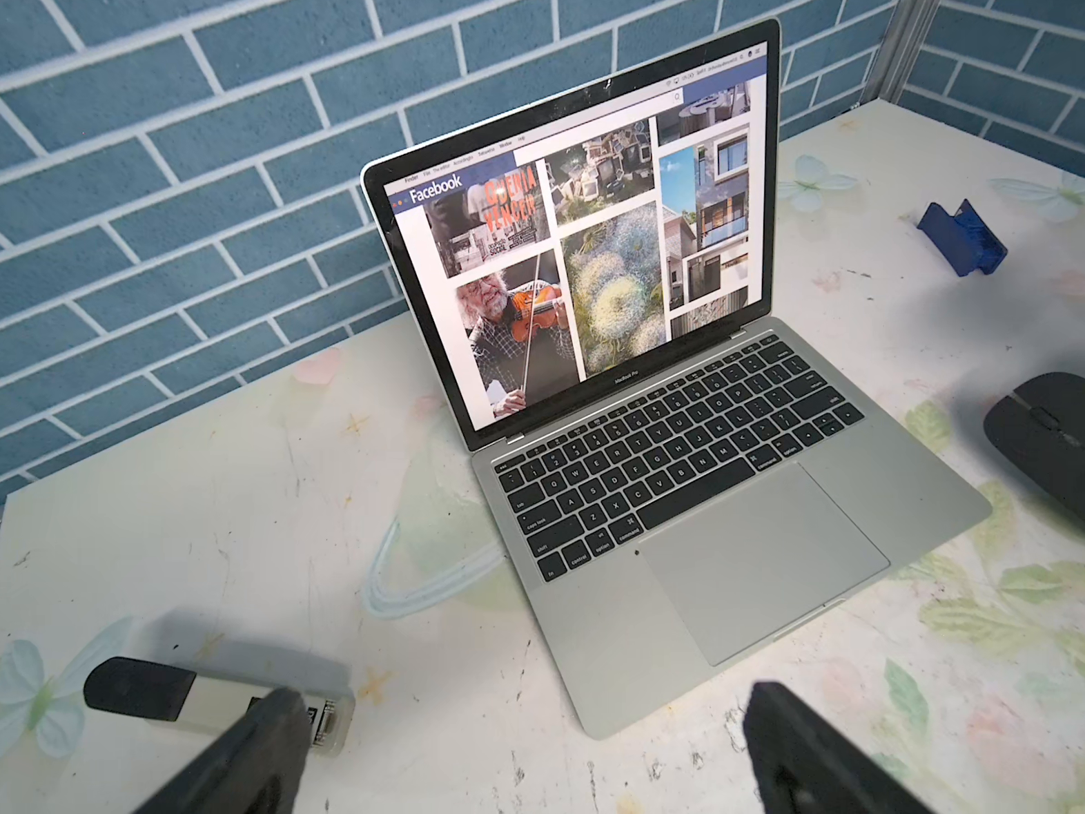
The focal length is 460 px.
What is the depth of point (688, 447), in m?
0.368
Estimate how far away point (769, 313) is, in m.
0.438
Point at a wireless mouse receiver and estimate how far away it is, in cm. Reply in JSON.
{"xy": [136, 688], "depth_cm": 27.6}
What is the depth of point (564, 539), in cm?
34.0
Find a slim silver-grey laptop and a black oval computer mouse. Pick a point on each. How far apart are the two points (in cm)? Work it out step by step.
Slim silver-grey laptop: at (739, 560), depth ~ 31.6 cm
Black oval computer mouse: at (1055, 445), depth ~ 29.7 cm
Difference in the image plane ~ 20.8 cm
Depth difference = 31.6 - 29.7 = 1.9 cm
Distance = sqrt(difference in the image plane**2 + depth difference**2) = sqrt(20.8**2 + 1.9**2) = 20.9 cm
